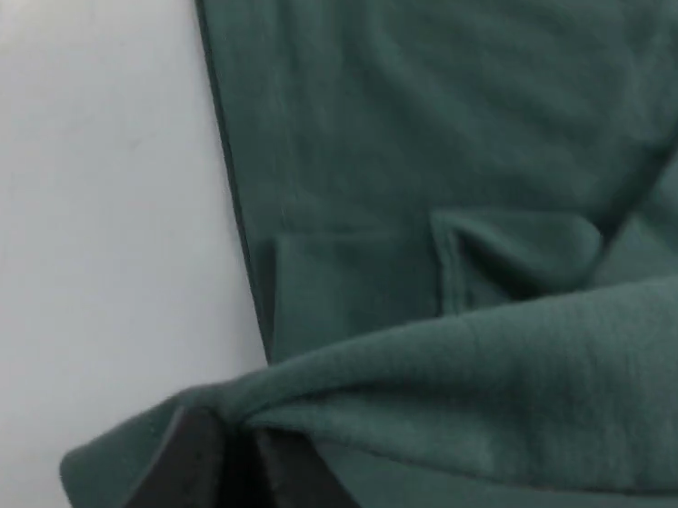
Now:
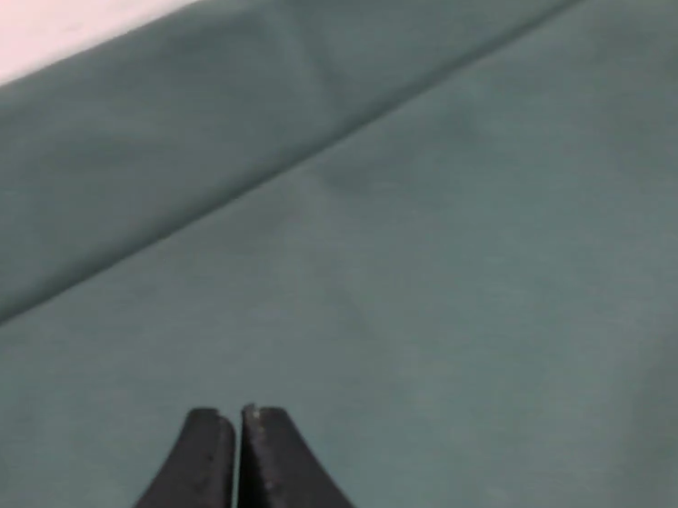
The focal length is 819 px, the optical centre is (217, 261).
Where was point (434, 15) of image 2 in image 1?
out of view
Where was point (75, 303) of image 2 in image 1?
out of view
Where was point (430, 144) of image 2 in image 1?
out of view
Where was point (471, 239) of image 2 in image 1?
out of view
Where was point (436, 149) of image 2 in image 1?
out of view
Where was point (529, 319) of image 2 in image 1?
out of view
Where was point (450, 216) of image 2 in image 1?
out of view
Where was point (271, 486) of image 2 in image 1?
on the gripper
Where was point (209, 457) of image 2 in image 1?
on the gripper
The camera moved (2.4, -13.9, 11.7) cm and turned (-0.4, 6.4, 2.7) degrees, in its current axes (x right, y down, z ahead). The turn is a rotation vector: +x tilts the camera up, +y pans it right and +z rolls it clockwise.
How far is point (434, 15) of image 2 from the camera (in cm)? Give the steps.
Match in image 1: out of view, so can't triangulate
Depth ≈ 17.9 cm
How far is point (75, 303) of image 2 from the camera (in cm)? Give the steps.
Match in image 1: out of view, so can't triangulate
Depth ≈ 18.8 cm
